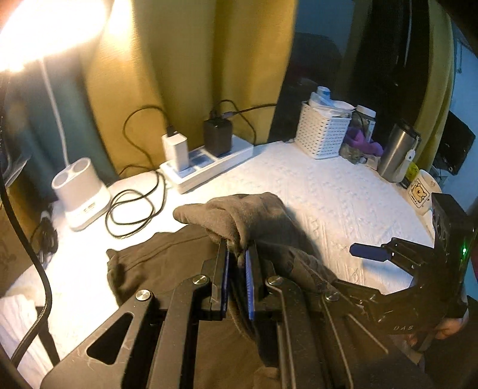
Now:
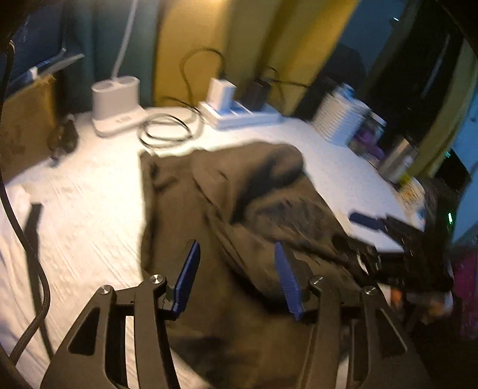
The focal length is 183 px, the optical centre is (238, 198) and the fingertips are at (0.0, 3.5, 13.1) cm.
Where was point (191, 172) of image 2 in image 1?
[157, 263]
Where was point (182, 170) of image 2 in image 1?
[147, 263]
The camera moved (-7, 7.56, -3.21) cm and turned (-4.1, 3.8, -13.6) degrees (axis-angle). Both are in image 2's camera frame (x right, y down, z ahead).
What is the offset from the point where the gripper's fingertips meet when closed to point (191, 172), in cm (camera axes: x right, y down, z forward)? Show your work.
Same point in image 1: (157, 263)
Lens distortion: too large to triangulate
Depth by eye ≈ 23.2 cm
Right of the camera = (x - centre x) * depth / focal length = (191 - 238) * 23.2 / 183 = -6.0 cm
Down from the camera = (y - centre y) * depth / focal length = (172 - 198) * 23.2 / 183 = -3.3 cm
From the fingertips = (right, down, depth) - fingertips = (-6.0, -3.3, 23.2) - (0.0, 3.5, 13.1) = (-6.0, -6.8, 10.1) cm
If I closed now, would that point be between the fingertips? no
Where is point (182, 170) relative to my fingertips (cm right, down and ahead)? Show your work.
Same point in image 1: (147, 263)
Lens distortion: too large to triangulate
Depth by eye ≈ 23.2 cm
Right of the camera ≈ -7.4 cm
Down from the camera ≈ -3.6 cm
From the fingertips = (right, down, depth) - fingertips = (-7.4, -3.6, 23.2) - (0.0, 3.5, 13.1) = (-7.4, -7.1, 10.1) cm
If I closed now, would that point be between the fingertips? no
